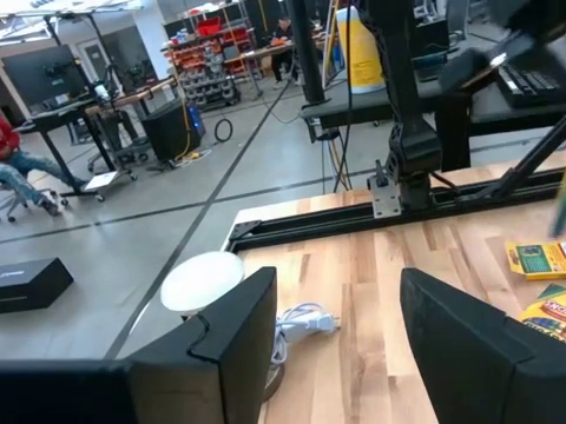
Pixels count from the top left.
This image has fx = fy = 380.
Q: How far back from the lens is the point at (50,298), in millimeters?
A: About 2582 mm.
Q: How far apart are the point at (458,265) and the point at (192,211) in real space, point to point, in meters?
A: About 2.845 m, straight-line.
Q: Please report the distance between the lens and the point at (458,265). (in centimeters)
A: Around 55.9 cm.
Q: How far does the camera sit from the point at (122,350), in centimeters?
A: Roughly 193.0 cm.
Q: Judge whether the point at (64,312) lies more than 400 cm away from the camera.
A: no
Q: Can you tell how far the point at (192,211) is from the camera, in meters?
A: 3.219 m or so.
